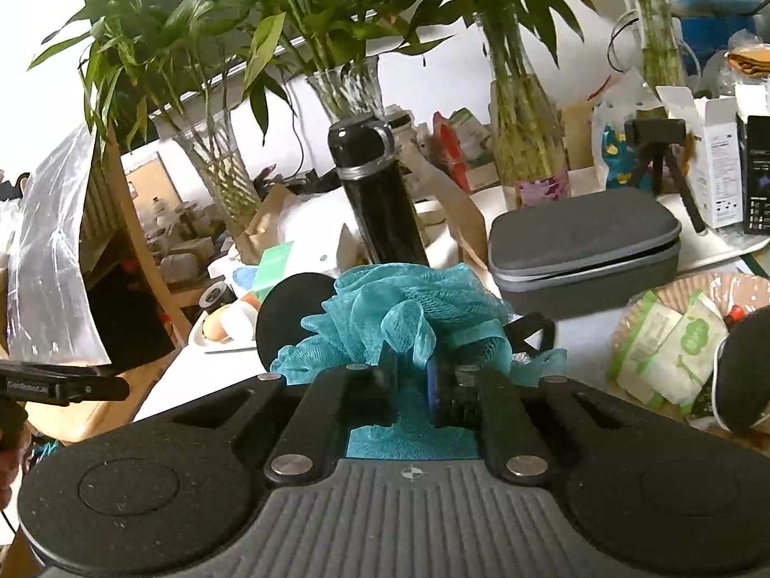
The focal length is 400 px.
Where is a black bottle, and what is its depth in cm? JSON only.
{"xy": [361, 144], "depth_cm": 37.6}
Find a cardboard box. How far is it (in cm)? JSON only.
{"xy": [711, 120], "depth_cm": 34.5}
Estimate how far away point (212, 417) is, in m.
0.07
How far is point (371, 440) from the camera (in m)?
0.11
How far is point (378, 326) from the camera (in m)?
0.13
